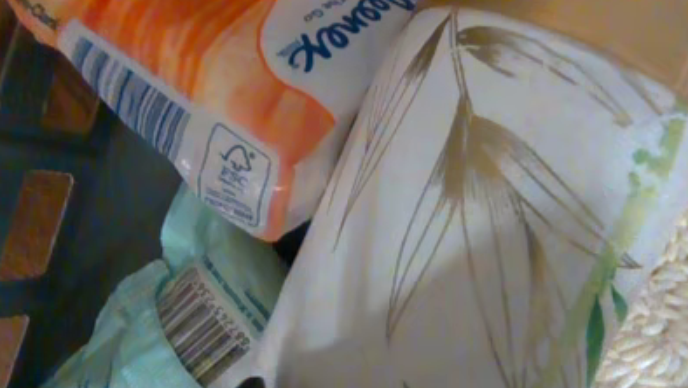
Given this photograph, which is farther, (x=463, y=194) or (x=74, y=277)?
(x=74, y=277)

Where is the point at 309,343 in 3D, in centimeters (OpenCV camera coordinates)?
(-0.4, 2.0, 7.5)

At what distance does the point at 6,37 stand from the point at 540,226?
10.6 centimetres

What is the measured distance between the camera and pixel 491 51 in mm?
68

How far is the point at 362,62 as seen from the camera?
0.087 meters

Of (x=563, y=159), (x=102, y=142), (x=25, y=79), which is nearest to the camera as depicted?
(x=563, y=159)

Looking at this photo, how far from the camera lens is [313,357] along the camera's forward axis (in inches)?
2.92

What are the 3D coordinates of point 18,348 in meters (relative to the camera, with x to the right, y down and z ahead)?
(-0.079, 0.038, 0.143)

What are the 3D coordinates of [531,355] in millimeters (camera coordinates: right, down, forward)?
(23, 20, 66)

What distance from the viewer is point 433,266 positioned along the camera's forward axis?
0.068m

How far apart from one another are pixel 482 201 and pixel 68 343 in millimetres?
126

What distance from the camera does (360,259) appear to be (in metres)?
0.072

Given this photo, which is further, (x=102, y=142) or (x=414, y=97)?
(x=102, y=142)

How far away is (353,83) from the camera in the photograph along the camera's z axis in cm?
8.6

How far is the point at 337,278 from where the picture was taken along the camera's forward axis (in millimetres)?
74

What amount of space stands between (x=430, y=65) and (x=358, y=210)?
0.067 ft

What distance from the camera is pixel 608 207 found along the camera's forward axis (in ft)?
0.216

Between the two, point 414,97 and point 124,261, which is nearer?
point 414,97

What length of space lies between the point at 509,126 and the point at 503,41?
1.0 cm

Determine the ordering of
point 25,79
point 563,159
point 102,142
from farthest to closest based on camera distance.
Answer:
point 102,142 > point 25,79 > point 563,159

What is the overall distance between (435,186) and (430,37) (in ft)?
0.063

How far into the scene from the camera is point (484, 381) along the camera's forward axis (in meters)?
0.067

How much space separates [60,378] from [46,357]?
0.010 m
